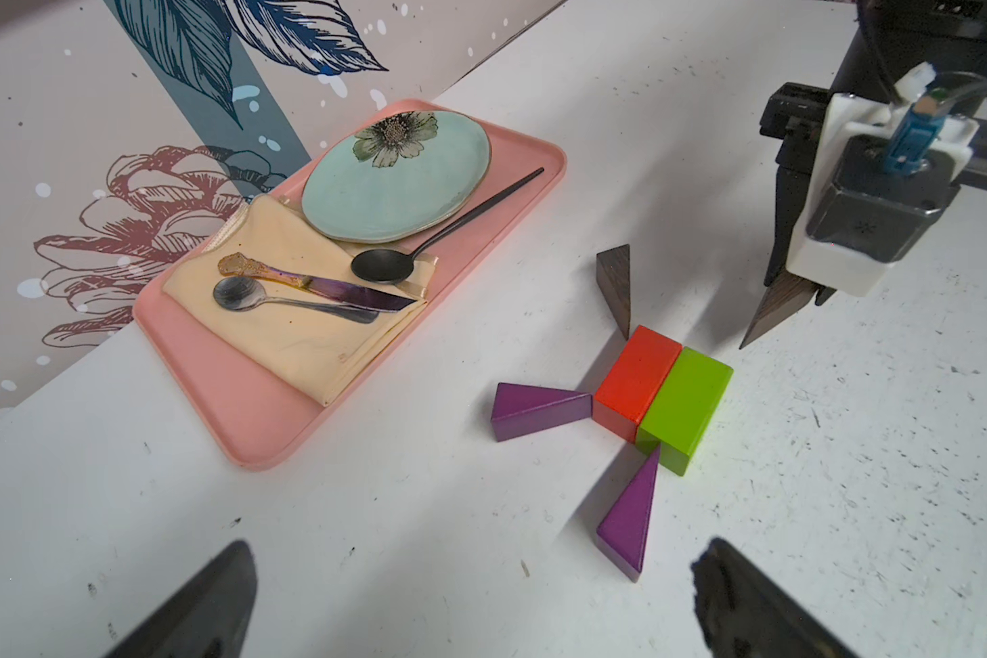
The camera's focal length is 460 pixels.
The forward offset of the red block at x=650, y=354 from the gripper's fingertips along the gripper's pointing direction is 17.6 cm.
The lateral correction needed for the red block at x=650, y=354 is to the right.
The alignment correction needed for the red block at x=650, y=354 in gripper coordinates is 10.9 cm right and 6.9 cm down.
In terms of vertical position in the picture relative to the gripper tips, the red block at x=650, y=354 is further up.
